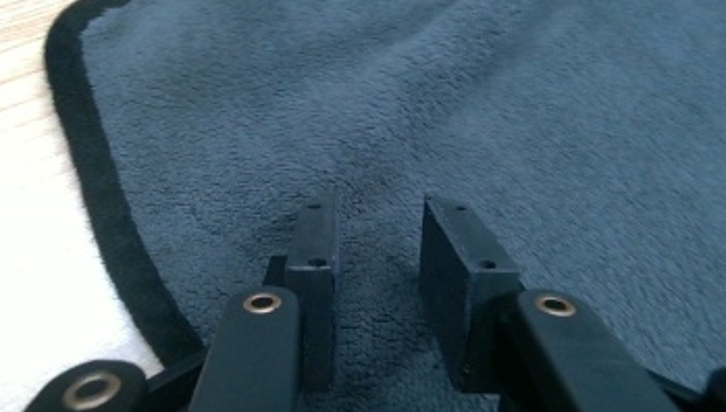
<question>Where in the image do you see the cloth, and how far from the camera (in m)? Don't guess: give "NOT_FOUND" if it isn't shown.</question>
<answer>(439, 115), 0.143m</answer>
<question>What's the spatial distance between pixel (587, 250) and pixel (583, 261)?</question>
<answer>roughly 0.004m</answer>
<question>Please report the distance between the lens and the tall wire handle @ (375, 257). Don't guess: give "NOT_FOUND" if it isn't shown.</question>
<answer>NOT_FOUND</answer>
